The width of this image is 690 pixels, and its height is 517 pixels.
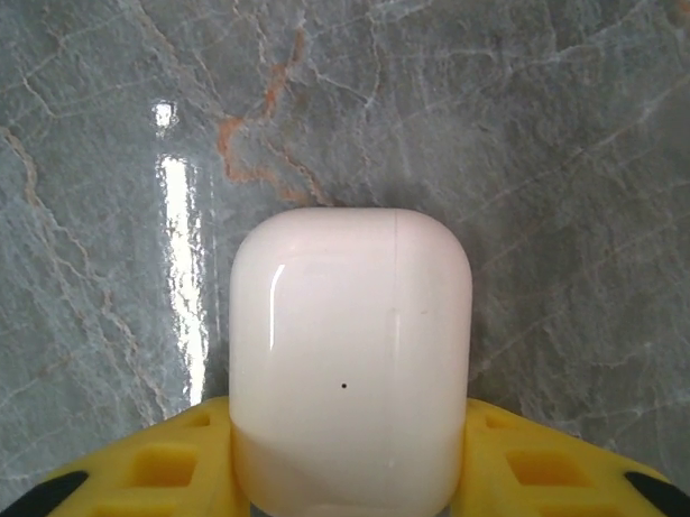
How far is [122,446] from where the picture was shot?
0.230 feet

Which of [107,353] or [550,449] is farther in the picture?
[107,353]

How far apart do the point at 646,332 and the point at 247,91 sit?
3.91 inches

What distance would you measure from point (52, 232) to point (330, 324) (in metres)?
0.066

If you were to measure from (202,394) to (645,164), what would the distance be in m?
0.107

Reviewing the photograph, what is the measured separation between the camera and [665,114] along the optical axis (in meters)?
0.090

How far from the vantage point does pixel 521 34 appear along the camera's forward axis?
0.090 metres

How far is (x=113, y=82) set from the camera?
0.092m

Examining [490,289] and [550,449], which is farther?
[490,289]

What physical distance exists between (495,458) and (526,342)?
3.2cm

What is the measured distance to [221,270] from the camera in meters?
0.094

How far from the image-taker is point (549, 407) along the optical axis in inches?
3.69

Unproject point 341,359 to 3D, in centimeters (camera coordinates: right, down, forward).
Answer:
(-0.1, 1.7, 7.5)

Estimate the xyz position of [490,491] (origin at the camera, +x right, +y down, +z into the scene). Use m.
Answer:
(0.021, 0.033, 0.061)

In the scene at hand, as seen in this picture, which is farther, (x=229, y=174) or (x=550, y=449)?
(x=229, y=174)

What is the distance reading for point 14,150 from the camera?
9.4 centimetres

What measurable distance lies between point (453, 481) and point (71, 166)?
9.7 cm

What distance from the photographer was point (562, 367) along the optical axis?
0.093m

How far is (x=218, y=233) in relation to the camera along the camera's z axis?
93 mm

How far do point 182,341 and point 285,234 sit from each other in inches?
1.48

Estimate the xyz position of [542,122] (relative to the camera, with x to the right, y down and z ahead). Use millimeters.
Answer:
(41, -28, 90)
